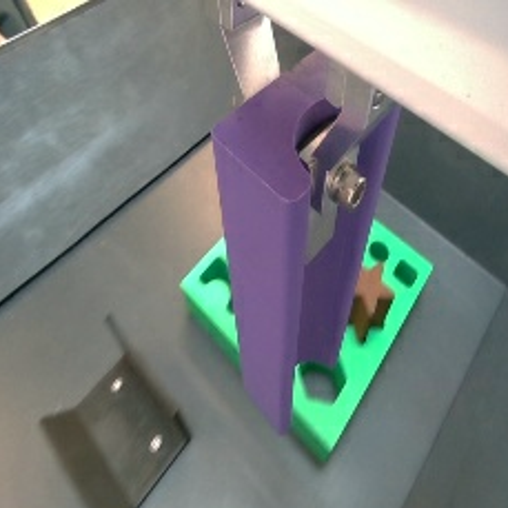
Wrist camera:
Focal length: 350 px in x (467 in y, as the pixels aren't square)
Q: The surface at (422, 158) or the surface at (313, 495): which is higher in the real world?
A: the surface at (422, 158)
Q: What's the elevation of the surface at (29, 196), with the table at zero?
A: 54 mm
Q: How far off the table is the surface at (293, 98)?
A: 340 mm
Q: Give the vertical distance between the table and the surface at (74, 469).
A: 33 mm
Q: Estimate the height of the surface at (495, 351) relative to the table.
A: 24 mm
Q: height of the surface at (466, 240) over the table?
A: 16 mm
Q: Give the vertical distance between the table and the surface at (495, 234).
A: 43 mm
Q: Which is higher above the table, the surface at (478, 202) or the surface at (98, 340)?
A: the surface at (478, 202)
